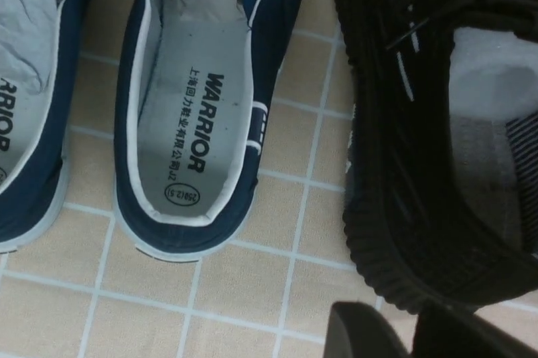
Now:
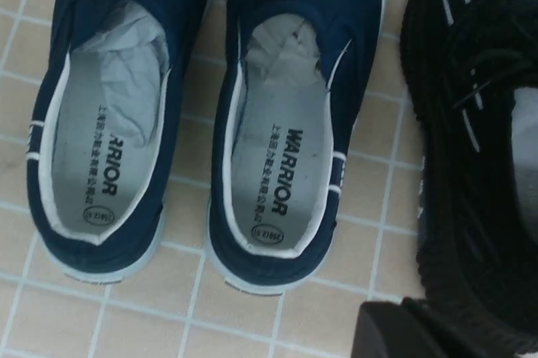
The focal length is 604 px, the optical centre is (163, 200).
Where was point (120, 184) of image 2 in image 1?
[14, 137]
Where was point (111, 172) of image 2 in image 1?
[2, 124]
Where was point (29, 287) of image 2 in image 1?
out of view
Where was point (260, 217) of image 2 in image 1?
[175, 175]
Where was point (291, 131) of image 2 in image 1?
[210, 76]
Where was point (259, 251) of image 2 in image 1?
[166, 220]
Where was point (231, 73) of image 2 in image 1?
[138, 7]
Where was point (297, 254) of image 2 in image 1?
[209, 221]
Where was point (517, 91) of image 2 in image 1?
[457, 31]
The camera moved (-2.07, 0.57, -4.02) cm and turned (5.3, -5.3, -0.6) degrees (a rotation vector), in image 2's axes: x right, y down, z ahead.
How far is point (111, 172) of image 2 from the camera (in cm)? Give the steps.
In image 1: (2, 124)
Lens distortion: small
Without the rotation = (2, 124) rotated by (-5.3, 5.3, 0.6) degrees = (62, 180)
Disparity in x = 62 − 111 = -49 px
Pixels from centre = 62 − 163 = -101 px
Depth = (focal length × move right − pixels from centre × move ahead) / disparity = (604 × (-2.07) − (-101) × (-4.02)) / (-49) = (-1250.28 − 406.02) / (-49) = -1656.3 / (-49) = 33.8 cm
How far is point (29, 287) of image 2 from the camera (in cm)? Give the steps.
In image 1: out of view, so can't triangulate
Estimated depth ≈ 35.5 cm
